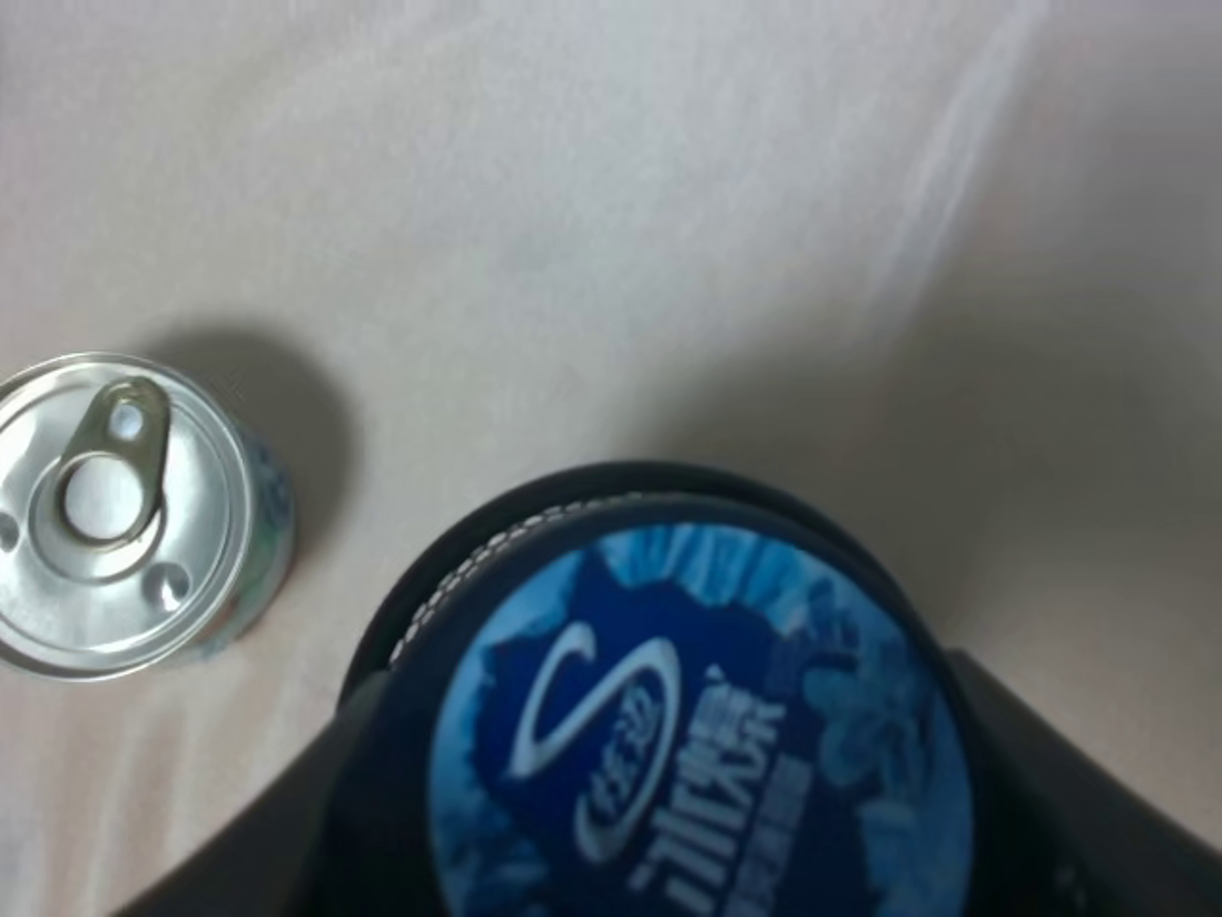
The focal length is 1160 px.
The silver tin can @ [146, 511] from the silver pull-tab tin @ [111, 467], distance? (Unit: mm) Return JSON. -> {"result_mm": 12}
Any idea how wide the silver pull-tab tin @ [111, 467] is? (Unit: mm) Return JSON. -> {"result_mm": 21}
Tell me how far into the scene the silver pull-tab tin @ [111, 467] sits, measured from the camera. (Unit: mm) Return JSON. -> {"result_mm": 240}
Report the longest visible dimension of the silver pull-tab tin @ [111, 467]. (Unit: mm) Return JSON. -> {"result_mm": 35}
